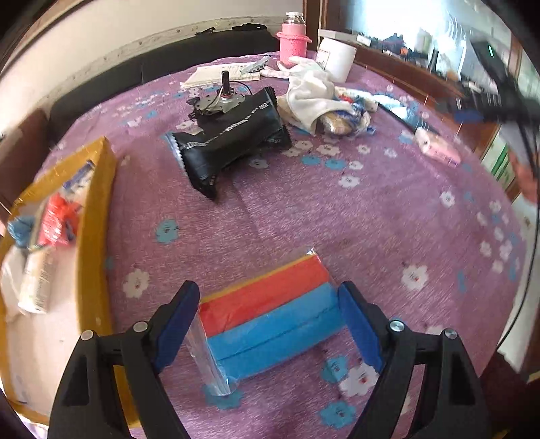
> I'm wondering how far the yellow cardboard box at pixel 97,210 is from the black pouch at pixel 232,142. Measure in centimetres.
13.8 cm
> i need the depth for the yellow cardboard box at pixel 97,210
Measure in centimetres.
14.0 cm
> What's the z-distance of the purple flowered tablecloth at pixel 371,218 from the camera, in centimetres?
16.3 cm
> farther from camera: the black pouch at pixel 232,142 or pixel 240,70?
Pixel 240,70
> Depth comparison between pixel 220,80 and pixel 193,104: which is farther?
Pixel 220,80
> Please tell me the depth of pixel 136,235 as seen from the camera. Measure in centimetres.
15.4 cm
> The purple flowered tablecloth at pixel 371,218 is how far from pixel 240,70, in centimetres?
50.7 cm
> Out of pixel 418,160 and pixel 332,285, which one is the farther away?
Pixel 418,160
